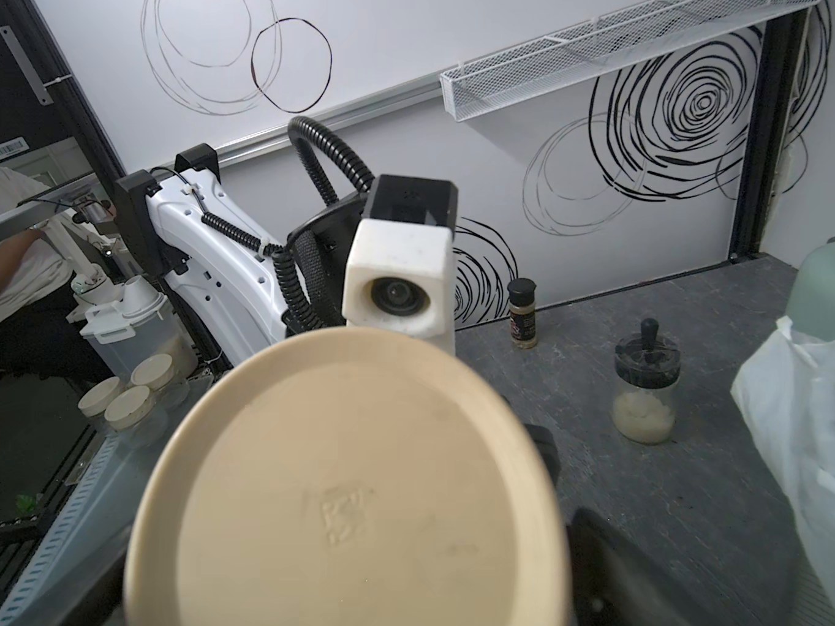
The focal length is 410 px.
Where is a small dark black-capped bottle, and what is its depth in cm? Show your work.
Pixel: (522, 289)
Opposite edges: (521, 277), (523, 348)
Size in pixels = √((523 - 521)² + (348 - 277)²) = 71 px
Physical size ≈ 11.2 cm
Depth = focal length · physical size / size in pixels = 410 · 11.2 / 71 = 64.7 cm
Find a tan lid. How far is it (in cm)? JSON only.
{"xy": [93, 403], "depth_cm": 75.6}
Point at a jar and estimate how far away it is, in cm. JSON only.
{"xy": [644, 353], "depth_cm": 45.3}
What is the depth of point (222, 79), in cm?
62.1
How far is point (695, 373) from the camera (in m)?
0.547
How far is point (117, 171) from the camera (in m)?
0.677
